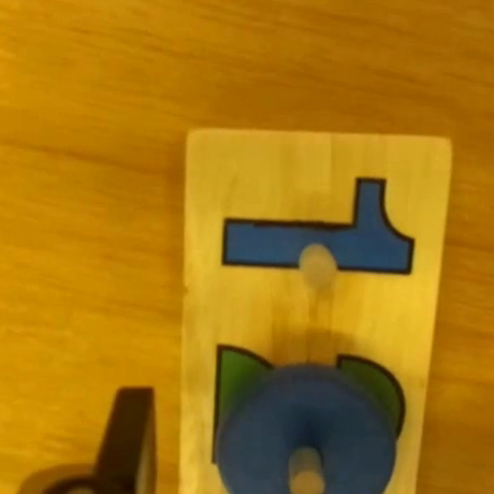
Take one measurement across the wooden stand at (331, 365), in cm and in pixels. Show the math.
Real span: about 5.4 cm
Edges: (184, 359), (428, 369)
Span in pixels = sqrt((428 - 184)^2 + (369 - 359)^2) = 244 px
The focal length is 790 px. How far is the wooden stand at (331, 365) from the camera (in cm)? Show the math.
Depth = focal length * real span / span in pixels = 790 * 5.4 / 244 = 17.5 cm
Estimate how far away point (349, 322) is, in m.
0.172
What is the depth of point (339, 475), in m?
0.168
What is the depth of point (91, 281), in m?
0.176
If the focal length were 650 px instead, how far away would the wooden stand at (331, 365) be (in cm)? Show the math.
Depth = focal length * real span / span in pixels = 650 * 5.4 / 244 = 14.4 cm
